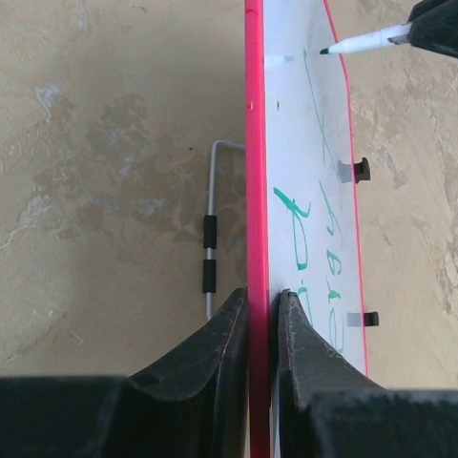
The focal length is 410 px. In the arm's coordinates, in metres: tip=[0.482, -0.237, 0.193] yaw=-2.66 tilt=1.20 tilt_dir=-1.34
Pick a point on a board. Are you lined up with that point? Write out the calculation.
Board: pixel (300, 159)
Where the gripper would land, going straight down: (142, 324)
Error right in the image ~ 0.026 m
Error up in the image ~ 0.070 m
Image right, in the arm's axes = (cos(yaw), sin(yaw)) = (cos(-2.66), sin(-2.66)) = (-0.886, -0.463)
Image up, in the arm's axes = (-sin(yaw), cos(yaw)) = (0.463, -0.886)
Move = error right * image right + error up * image up = 0.026 * (-0.886, -0.463) + 0.070 * (0.463, -0.886) = (0.009, -0.074) m
Target = tip + move = (0.482, -0.237) + (0.009, -0.074) = (0.491, -0.311) m
Distance to move = sqrt(0.009**2 + (-0.074)**2) = 0.075 m
Lined up (within 0.02 m)? 0.075 >= 0.02, so no
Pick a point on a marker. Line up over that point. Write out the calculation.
Marker: pixel (389, 37)
Where the gripper would land, going straight down: (142, 324)
Error right in the image ~ 0.067 m
Error up in the image ~ 0.141 m
Image right, in the arm's axes = (cos(yaw), sin(yaw)) = (cos(-2.66), sin(-2.66)) = (-0.886, -0.463)
Image up, in the arm's axes = (-sin(yaw), cos(yaw)) = (0.463, -0.886)
Move = error right * image right + error up * image up = 0.067 * (-0.886, -0.463) + 0.141 * (0.463, -0.886) = (0.006, -0.156) m
Target = tip + move = (0.482, -0.237) + (0.006, -0.156) = (0.488, -0.393) m
Distance to move = sqrt(0.006**2 + (-0.156)**2) = 0.156 m
Lined up before moving (within 0.02 m)? 0.156 >= 0.02, so no
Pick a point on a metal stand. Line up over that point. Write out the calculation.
Metal stand: pixel (209, 219)
Where the gripper would land, going straight down: (142, 324)
Error right in the image ~ 0.043 m
Error up in the image ~ 0.084 m
Image right, in the arm's axes = (cos(yaw), sin(yaw)) = (cos(-2.66), sin(-2.66)) = (-0.886, -0.463)
Image up, in the arm's axes = (-sin(yaw), cos(yaw)) = (0.463, -0.886)
Move = error right * image right + error up * image up = 0.043 * (-0.886, -0.463) + 0.084 * (0.463, -0.886) = (0.001, -0.094) m
Target = tip + move = (0.482, -0.237) + (0.001, -0.094) = (0.483, -0.331) m
Distance to move = sqrt(0.001**2 + (-0.094)**2) = 0.094 m
Lined up before moving (within 0.02 m)? 0.094 >= 0.02, so no
